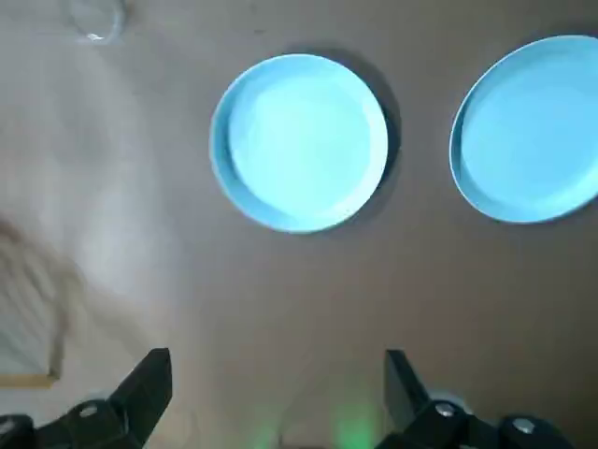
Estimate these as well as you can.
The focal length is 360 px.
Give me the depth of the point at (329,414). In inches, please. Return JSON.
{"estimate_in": 21.8}
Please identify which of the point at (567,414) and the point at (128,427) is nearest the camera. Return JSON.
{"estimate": "point at (128,427)"}
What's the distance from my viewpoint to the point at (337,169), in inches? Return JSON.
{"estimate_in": 15.8}
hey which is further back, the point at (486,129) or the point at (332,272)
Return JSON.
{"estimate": "point at (332,272)"}
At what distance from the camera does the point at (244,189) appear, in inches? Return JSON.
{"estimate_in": 16.4}
